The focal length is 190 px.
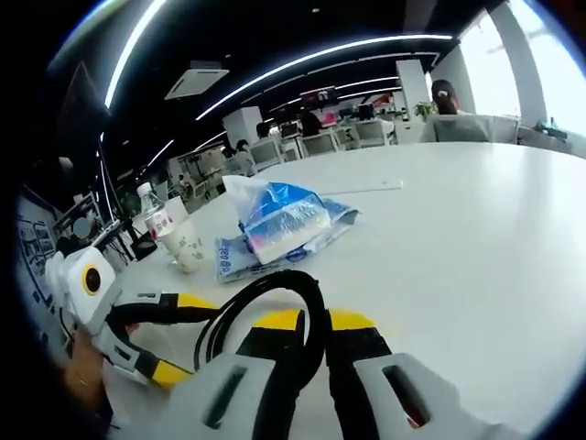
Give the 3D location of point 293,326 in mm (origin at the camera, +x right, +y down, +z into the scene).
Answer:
(-8, 49, 83)

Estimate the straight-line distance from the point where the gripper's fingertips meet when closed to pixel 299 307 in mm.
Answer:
59

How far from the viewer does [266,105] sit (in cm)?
460.7

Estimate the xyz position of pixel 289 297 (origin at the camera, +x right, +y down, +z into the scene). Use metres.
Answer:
(-0.021, 0.078, 0.193)

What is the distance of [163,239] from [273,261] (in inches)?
7.74

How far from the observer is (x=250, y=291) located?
0.18m

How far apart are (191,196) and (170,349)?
4.44m

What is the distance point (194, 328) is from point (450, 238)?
12.85 inches

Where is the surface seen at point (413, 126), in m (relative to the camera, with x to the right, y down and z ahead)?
(1.702, -1.596, 2.555)

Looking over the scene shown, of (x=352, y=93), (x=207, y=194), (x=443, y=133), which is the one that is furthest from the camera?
(x=352, y=93)

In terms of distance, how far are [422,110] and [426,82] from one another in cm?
191.5

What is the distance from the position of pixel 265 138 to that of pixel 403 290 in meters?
3.08

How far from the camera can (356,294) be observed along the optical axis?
173 mm

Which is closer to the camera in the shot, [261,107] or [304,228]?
[304,228]

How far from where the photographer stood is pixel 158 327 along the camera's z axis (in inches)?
6.95

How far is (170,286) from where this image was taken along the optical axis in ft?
0.86

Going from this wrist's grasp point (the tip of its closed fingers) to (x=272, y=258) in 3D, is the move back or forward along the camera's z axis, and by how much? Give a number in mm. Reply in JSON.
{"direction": "forward", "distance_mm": 89}

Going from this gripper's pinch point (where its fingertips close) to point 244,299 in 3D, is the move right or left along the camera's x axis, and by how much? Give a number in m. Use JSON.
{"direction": "left", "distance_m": 0.077}

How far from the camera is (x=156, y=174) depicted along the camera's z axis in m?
3.81

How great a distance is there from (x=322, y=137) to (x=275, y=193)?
2.55 metres

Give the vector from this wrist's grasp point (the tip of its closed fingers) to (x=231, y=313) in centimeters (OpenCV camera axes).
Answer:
(-9.0, 3.6, 4.0)

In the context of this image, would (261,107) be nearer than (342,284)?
No

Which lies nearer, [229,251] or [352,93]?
[229,251]

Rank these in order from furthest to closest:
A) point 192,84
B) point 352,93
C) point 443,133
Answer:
point 352,93 > point 192,84 > point 443,133

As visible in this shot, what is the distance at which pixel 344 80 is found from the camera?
4.16m

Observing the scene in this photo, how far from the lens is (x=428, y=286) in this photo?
0.15 m

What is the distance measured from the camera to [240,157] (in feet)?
10.82
